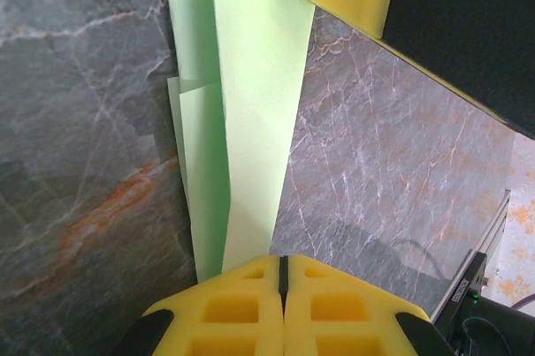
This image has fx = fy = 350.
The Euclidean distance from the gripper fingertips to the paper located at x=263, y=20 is 6.5 centimeters.
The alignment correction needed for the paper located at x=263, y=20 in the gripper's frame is 0.5 centimeters to the left and 6.3 centimeters up.
